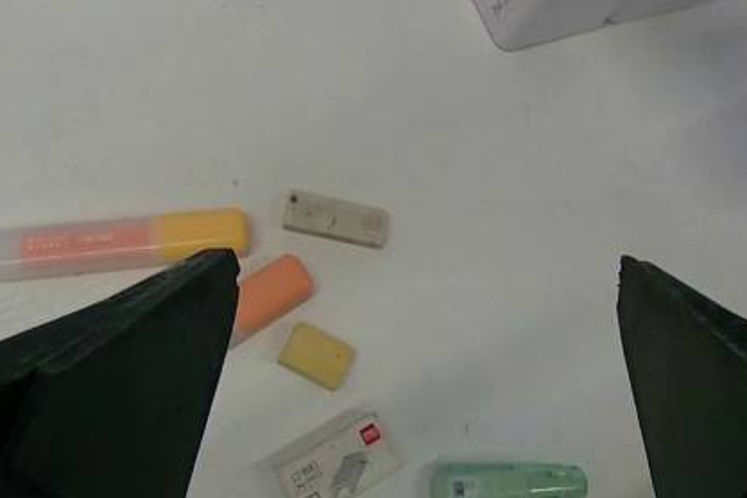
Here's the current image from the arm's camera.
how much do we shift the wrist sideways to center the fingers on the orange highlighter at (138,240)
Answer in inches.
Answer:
5.7 to the left
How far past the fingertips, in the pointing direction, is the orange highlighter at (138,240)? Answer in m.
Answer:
0.111
